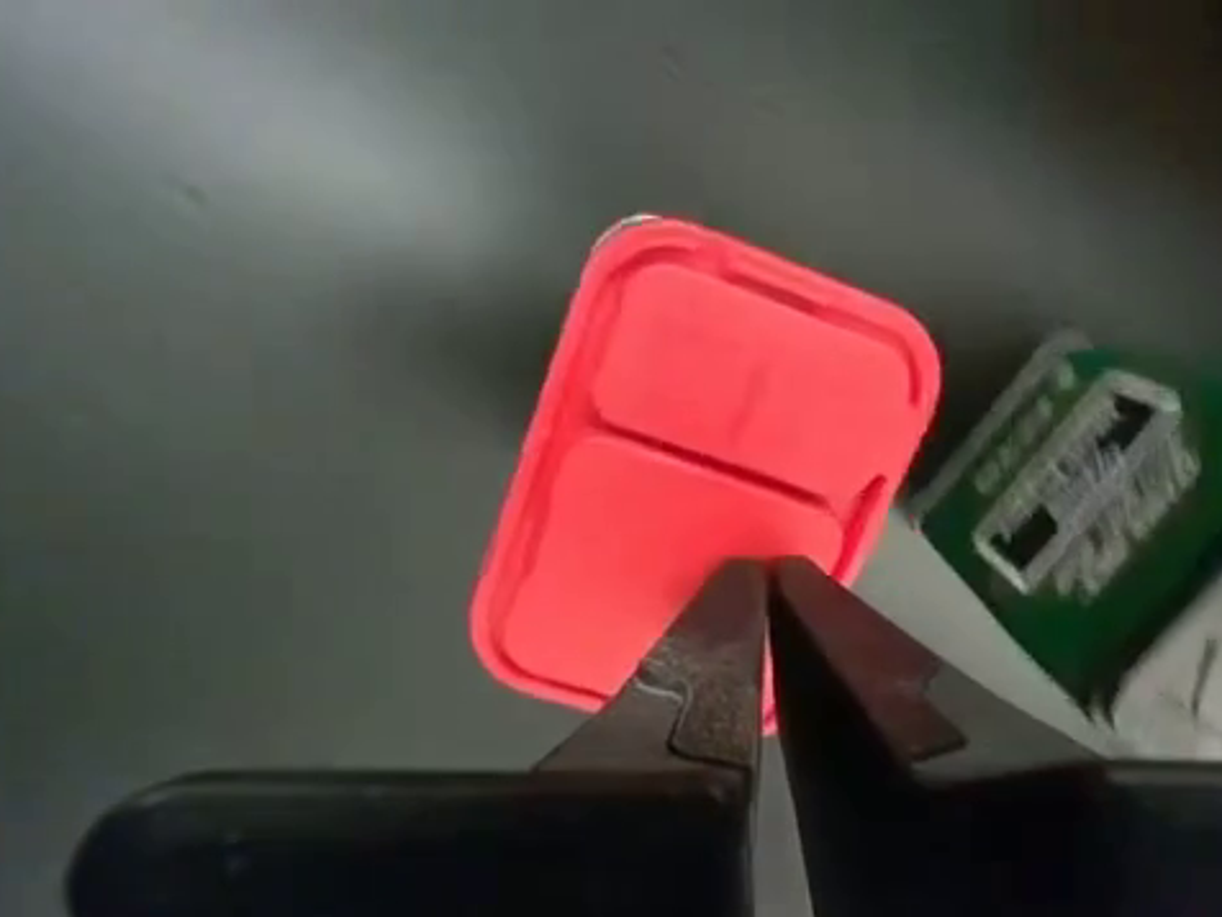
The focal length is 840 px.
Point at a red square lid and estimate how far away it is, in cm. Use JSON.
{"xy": [740, 396], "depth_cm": 10.8}
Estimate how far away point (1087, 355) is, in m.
0.172
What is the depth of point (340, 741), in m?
0.201
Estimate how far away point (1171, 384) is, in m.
0.146
